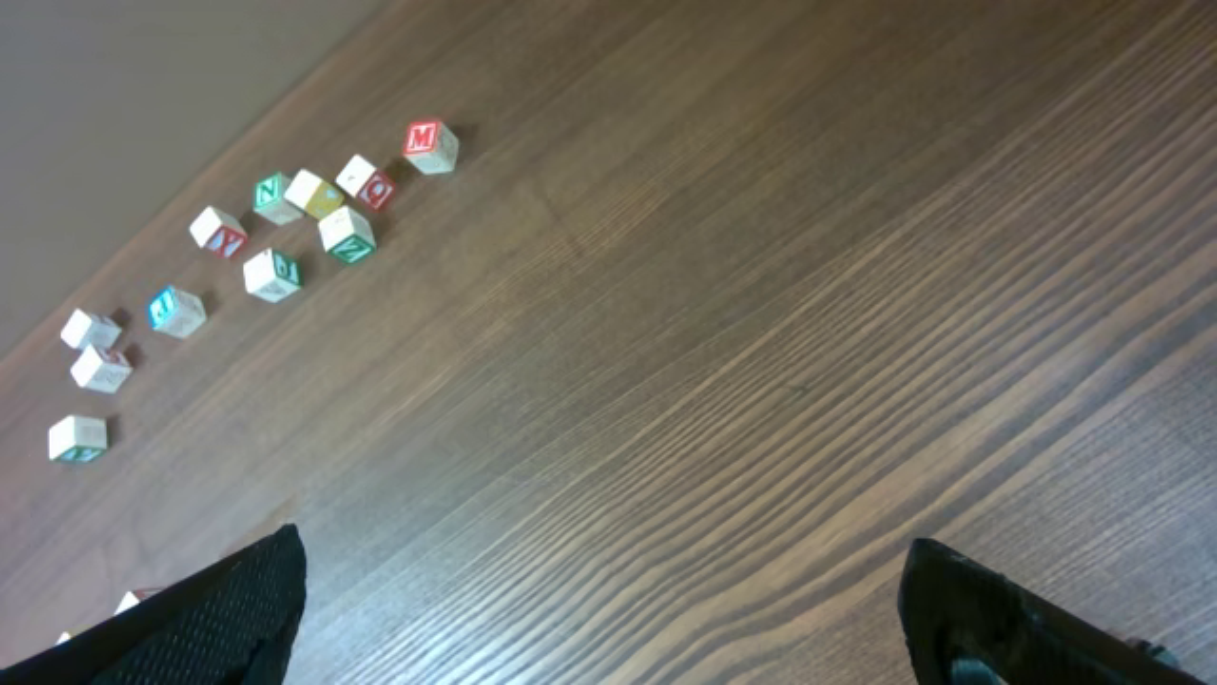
### To slide the green-lettered cube at (348, 240) horizontally in the image until it touches the pale wooden cube at (90, 330), which way does the green-lettered cube at (348, 240) move, right or left?
[A] left [B] right
[A]

### Turned a quarter turn clockwise, would the numbered block at (432, 145) sit above the pale wooden cube at (90, 330) in the picture?
[A] yes [B] no
[B]

### Scanning the photo from top to bottom, which of the numbered block at (432, 145) or the pale wooden cube at (90, 330) would you reach last?
[A] the numbered block [B] the pale wooden cube
[B]

### Suppose the image is cut in two down the middle and only the right piece is saved. Is the green-lettered cube at (348, 240) in the saved piece?
[A] no [B] yes
[A]

